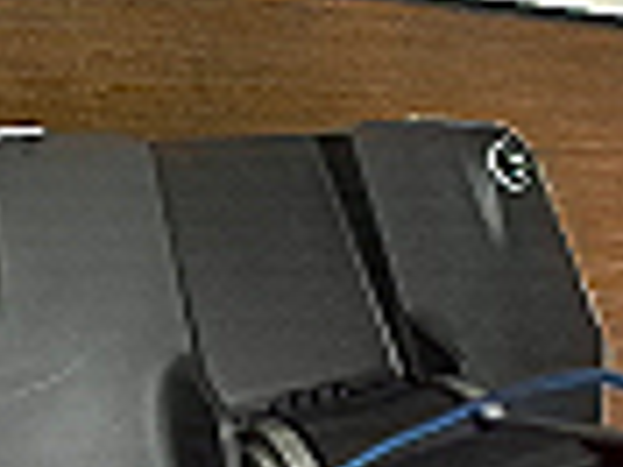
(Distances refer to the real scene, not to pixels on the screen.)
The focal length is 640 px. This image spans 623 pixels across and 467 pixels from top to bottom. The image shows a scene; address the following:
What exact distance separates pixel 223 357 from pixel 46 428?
14.1cm

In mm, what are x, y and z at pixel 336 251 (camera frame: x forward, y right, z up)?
(584, 22, -16)

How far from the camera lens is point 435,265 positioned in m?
0.586

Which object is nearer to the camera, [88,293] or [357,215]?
[88,293]

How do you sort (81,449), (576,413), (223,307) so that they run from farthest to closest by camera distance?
1. (576,413)
2. (223,307)
3. (81,449)

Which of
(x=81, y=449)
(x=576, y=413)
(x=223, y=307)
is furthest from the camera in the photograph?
(x=576, y=413)

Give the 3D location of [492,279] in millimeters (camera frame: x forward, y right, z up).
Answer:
(614, 167, -43)

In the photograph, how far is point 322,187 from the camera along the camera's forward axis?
24.06 inches

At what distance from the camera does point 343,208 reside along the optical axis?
0.601 meters

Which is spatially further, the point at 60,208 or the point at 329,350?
the point at 329,350

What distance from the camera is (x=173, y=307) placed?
1.521 ft

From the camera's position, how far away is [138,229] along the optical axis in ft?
1.555

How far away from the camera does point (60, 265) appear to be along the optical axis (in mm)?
442

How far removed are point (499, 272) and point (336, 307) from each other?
169mm

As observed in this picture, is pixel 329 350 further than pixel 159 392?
Yes

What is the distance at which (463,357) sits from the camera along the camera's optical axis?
562 mm

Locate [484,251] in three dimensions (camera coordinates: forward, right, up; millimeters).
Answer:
(620, 162, -17)

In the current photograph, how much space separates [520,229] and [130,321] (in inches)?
15.61

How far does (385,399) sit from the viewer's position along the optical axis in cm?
44.5

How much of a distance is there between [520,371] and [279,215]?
0.257 m

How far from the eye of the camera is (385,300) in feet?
1.855

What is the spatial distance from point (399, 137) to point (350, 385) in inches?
9.46

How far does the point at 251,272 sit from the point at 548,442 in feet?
0.884
